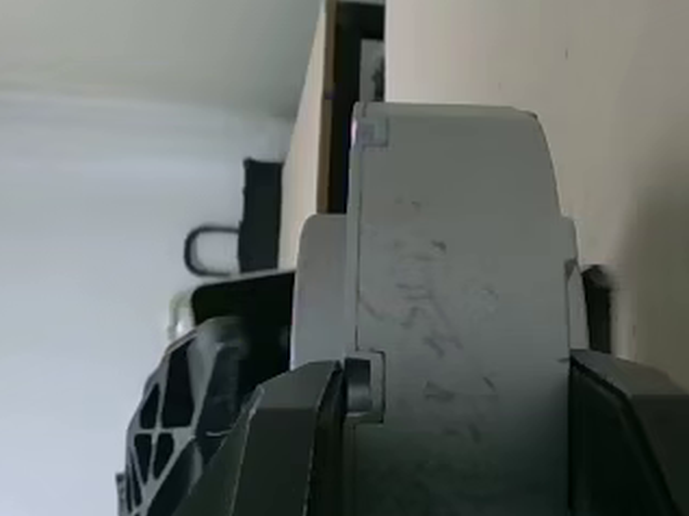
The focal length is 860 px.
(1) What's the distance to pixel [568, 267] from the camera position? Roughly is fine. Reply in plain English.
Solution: The camera is 100 millimetres from pixel [568, 267].
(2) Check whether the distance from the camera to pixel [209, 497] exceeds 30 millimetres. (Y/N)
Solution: Y
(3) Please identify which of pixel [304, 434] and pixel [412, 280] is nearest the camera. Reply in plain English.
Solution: Going with pixel [304, 434].
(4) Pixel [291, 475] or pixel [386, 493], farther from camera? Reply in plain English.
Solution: Pixel [386, 493] is further.
